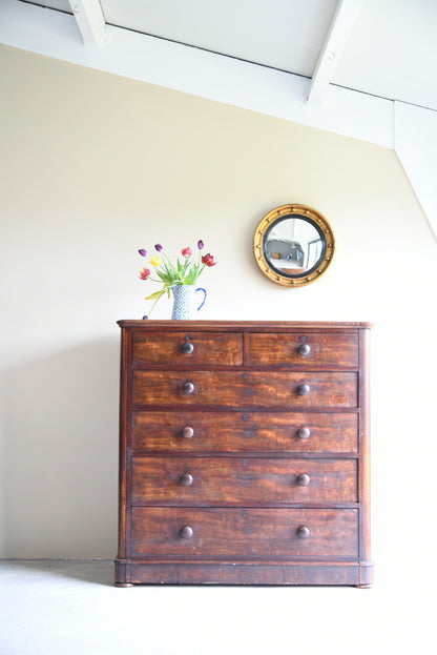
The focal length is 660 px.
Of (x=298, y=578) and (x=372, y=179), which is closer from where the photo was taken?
(x=298, y=578)

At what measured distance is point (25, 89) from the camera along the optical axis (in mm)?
3506

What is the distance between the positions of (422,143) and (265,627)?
2498mm

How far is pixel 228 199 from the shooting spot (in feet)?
11.5

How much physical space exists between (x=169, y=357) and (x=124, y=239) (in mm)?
885

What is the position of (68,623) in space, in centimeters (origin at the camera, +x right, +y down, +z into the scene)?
(-54, 108, 239)

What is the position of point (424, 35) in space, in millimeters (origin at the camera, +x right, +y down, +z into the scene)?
(899, -1271, 2865)

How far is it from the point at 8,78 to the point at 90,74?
44 cm

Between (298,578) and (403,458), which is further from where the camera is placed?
(403,458)

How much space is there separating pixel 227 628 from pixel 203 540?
1.60 ft

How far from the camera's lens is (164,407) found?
287cm

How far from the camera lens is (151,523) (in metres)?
2.83

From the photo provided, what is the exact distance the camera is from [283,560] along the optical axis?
2809 mm

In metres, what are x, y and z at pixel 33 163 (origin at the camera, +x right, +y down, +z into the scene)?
(-0.98, -0.87, 3.49)

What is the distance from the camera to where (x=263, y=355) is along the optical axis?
113 inches

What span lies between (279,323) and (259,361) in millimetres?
187

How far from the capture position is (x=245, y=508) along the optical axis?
9.28ft

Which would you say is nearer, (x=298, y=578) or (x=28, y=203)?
(x=298, y=578)

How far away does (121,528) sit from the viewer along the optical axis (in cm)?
282

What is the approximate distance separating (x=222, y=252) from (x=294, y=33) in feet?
3.65

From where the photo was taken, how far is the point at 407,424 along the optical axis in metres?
3.41
